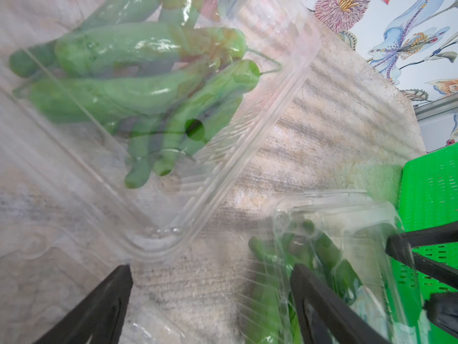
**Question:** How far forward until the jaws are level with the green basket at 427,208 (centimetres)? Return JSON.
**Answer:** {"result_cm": 15.4}

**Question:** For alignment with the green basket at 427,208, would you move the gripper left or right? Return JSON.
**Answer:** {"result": "right"}

